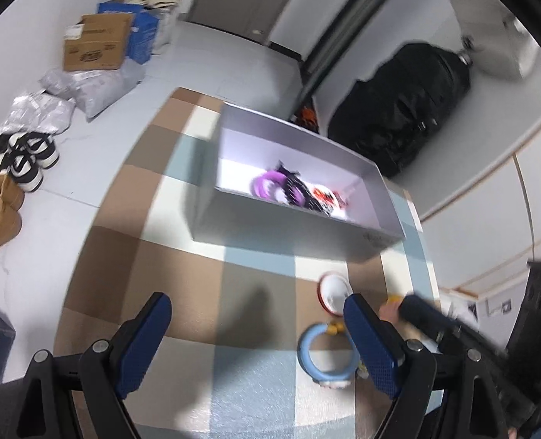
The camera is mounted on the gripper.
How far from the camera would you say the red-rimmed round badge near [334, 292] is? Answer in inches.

8.0 inches

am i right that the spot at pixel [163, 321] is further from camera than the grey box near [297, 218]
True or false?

False

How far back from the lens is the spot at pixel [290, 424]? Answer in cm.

12.3 centimeters

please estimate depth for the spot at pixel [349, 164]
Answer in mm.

247 millimeters

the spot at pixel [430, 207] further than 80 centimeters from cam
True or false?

False

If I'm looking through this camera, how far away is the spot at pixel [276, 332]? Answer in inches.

6.4 inches

